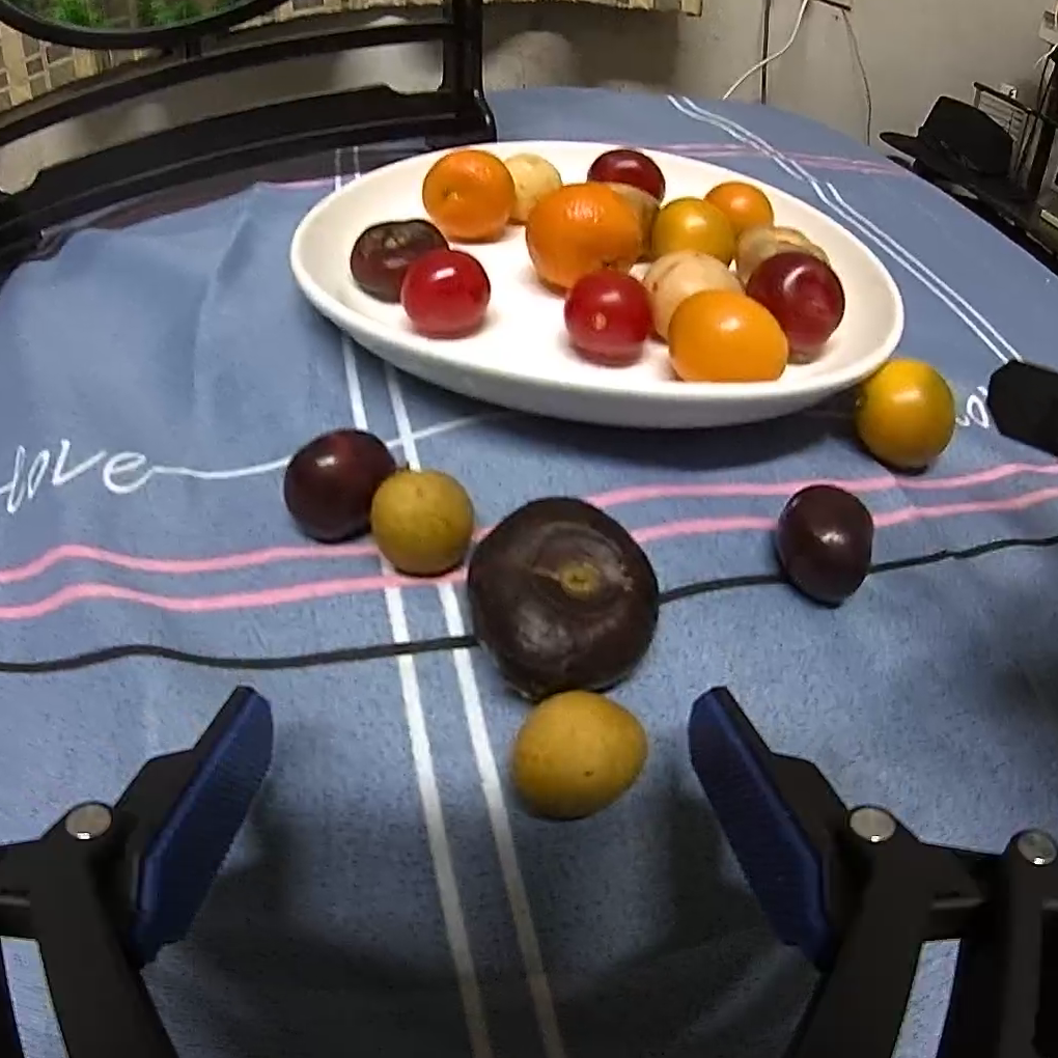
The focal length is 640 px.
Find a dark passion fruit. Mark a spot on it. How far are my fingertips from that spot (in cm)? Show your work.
Where the fingertips would meet: at (476, 688), depth: about 13.1 cm
Dark passion fruit: at (561, 596), depth: about 13.5 cm
Ahead = object depth - fingertip depth = 13.5 - 13.1 = 0.4 cm
Right of the fingertips: about 1.8 cm
Down from the fingertips: about -1.9 cm
Distance = sqrt(ahead^2 + right^2 + down^2) = sqrt(0.4^2 + 1.8^2 + (-1.9)^2) = 2.6 cm
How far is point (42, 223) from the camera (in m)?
0.319
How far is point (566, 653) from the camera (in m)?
0.129
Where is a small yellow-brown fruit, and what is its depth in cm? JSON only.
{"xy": [579, 753], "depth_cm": 11.3}
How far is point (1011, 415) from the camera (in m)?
0.107
